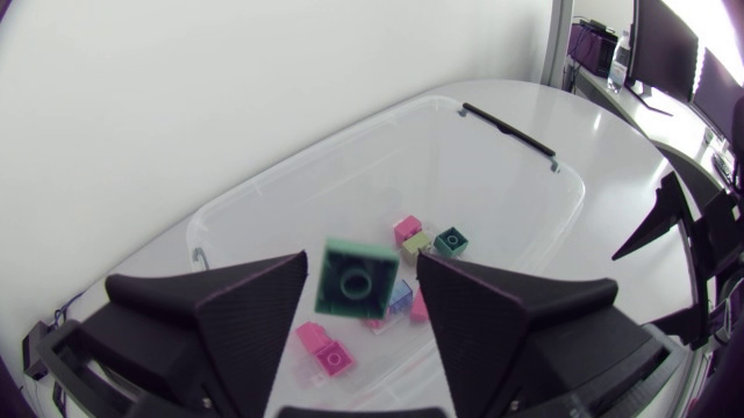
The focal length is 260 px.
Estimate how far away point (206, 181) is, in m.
0.436
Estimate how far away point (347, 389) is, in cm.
22.3
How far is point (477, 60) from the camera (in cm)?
74.4
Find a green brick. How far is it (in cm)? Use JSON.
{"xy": [360, 265], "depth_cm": 10.0}
